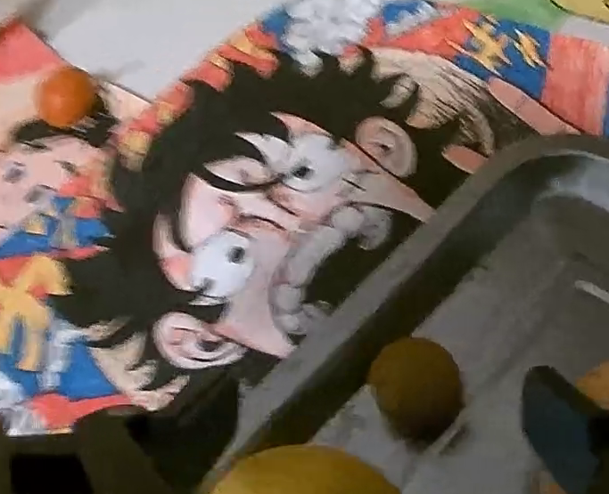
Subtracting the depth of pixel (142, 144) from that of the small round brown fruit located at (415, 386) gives -12.4 cm.
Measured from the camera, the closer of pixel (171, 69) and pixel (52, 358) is pixel (52, 358).
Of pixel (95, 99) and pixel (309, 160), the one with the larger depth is pixel (95, 99).
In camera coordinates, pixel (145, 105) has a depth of 33.0 cm.
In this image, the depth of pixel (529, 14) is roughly 30.2 cm.
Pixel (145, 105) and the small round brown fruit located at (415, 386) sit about 21.5 cm from each other.
